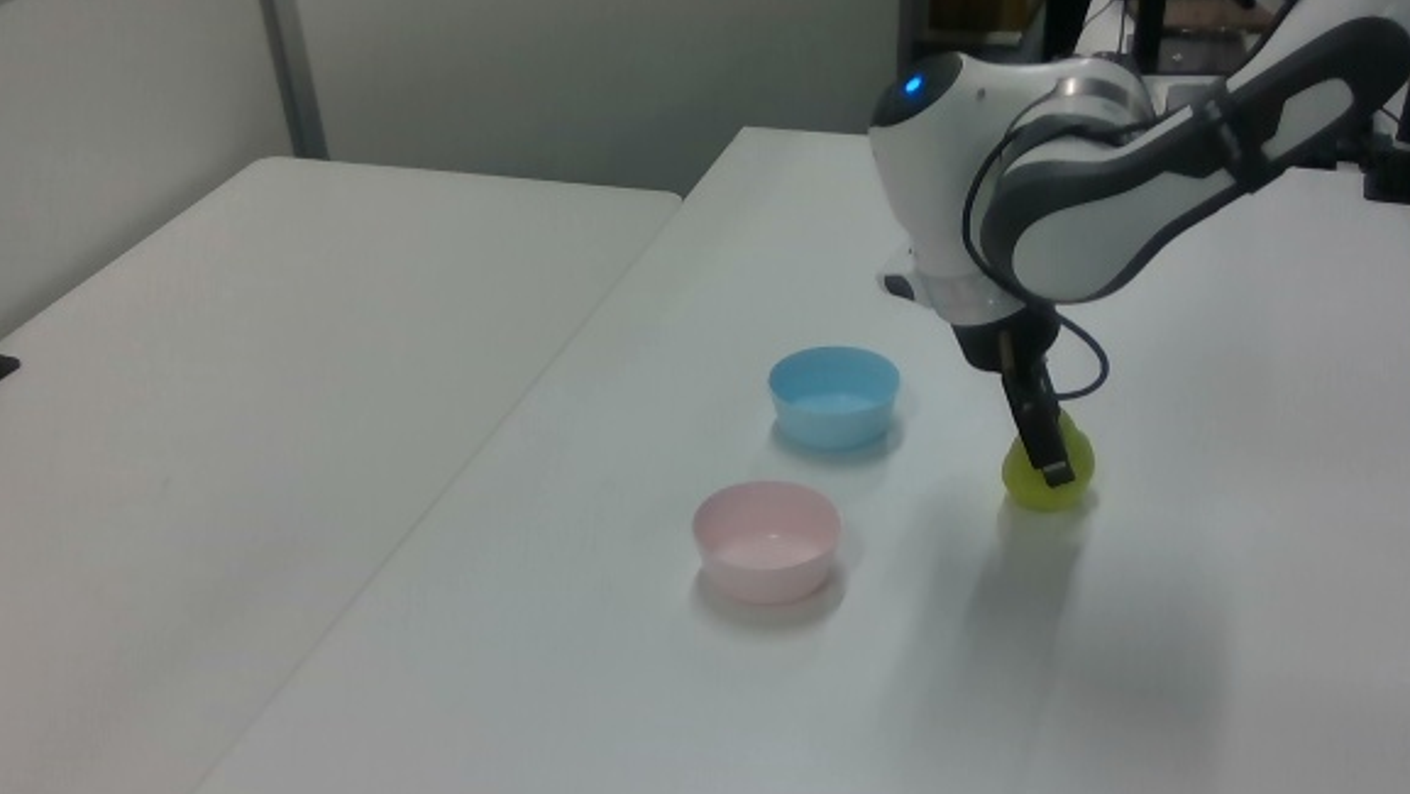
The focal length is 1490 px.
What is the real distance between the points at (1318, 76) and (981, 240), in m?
0.252
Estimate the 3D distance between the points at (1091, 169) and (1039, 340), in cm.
21.6
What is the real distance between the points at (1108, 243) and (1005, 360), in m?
0.206
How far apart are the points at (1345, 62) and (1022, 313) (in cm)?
30.2
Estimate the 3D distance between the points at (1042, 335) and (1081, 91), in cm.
19.6
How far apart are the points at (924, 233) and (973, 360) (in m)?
0.129
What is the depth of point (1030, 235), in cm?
90.9
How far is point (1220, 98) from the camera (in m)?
0.851
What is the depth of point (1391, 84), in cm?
82.7
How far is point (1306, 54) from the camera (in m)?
0.822
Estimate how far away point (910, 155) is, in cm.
98.4
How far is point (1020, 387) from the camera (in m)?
1.117
